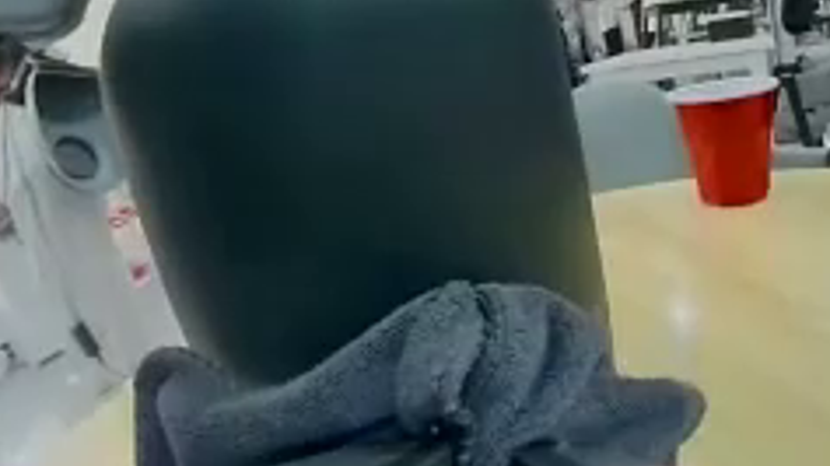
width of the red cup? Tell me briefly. Maybe 5.6cm.
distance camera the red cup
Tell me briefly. 31.3cm or so.
